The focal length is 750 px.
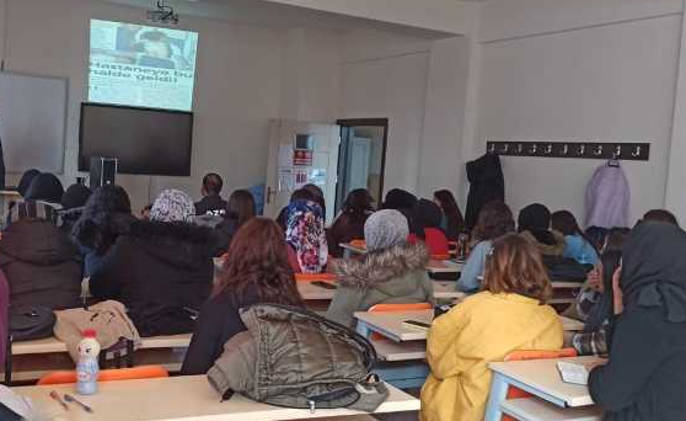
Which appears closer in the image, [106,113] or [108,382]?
[108,382]

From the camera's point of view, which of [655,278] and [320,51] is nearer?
[655,278]

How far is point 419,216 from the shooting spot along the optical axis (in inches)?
256

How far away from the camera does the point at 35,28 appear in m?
8.68

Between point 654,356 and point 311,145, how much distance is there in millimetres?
7855

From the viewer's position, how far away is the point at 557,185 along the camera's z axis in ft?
22.9

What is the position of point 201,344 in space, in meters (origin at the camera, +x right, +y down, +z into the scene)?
(-0.51, 0.48, 2.67)

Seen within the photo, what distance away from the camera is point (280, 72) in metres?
10.4

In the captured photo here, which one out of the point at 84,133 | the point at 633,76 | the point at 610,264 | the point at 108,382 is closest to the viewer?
the point at 108,382

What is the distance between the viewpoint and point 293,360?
7.05ft

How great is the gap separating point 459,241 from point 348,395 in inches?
162

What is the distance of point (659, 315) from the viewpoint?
231 centimetres

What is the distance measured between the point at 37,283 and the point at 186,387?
1137mm

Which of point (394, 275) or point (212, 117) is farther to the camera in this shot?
point (212, 117)

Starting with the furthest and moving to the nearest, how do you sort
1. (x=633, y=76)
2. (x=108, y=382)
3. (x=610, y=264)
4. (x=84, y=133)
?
1. (x=84, y=133)
2. (x=633, y=76)
3. (x=610, y=264)
4. (x=108, y=382)

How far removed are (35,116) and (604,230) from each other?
6.40 metres

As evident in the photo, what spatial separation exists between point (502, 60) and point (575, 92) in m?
1.08

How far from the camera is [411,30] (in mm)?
7814

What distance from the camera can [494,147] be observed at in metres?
7.69

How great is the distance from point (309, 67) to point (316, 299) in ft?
20.8

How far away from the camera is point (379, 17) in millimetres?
7373

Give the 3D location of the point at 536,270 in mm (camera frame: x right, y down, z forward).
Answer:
(765, 236, 2955)

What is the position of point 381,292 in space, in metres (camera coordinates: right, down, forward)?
(0.19, 0.41, 3.72)
